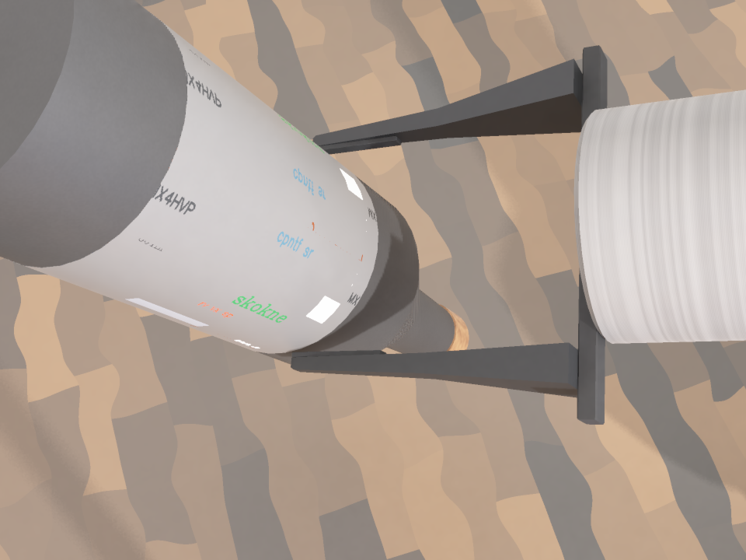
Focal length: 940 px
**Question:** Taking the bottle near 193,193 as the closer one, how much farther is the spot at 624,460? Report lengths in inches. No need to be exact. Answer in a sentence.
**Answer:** It's 12 in deeper.

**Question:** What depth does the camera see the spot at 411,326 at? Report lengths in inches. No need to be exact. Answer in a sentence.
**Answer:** That's 16 in.

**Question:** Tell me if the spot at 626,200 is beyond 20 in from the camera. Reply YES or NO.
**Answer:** NO

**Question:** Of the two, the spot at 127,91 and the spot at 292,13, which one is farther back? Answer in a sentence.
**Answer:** The spot at 292,13 is the more distant one.

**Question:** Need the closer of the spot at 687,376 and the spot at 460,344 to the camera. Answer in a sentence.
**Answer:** The spot at 460,344 is nearer the lens.

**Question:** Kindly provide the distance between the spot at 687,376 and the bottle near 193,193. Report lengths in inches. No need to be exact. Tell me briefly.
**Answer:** Around 16 in, point to point.

